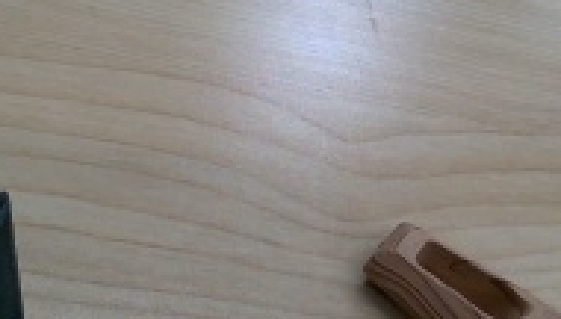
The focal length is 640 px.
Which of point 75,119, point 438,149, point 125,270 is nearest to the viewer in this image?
point 125,270

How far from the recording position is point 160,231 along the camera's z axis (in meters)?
0.131

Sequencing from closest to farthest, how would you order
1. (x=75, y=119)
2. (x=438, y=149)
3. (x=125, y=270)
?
(x=125, y=270) → (x=75, y=119) → (x=438, y=149)

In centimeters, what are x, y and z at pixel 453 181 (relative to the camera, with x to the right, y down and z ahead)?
(4.3, 0.6, 16.4)

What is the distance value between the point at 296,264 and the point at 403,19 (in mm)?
103

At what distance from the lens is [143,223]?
13.1 centimetres

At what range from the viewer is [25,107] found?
14.3cm

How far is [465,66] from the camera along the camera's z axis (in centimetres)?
19.8

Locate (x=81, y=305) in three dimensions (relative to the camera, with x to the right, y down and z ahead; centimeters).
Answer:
(-3.7, 2.7, 11.5)

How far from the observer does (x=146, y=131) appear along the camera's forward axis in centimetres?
14.8

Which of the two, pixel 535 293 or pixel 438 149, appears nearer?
pixel 535 293

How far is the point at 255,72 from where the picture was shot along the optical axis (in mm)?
171

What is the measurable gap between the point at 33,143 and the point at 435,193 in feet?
0.312

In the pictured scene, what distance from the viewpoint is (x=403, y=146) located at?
16.8 centimetres

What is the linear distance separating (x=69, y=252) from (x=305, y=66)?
8.6 centimetres

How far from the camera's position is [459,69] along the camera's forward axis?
0.197 m

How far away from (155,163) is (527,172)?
98 mm

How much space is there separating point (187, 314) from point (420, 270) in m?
0.046

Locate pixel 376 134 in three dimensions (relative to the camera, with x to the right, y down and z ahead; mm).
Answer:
(24, -6, 168)

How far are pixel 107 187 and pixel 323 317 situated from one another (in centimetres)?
5.3

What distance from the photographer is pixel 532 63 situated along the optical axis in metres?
0.209

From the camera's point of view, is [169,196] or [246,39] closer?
[169,196]

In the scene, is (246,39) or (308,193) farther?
(246,39)
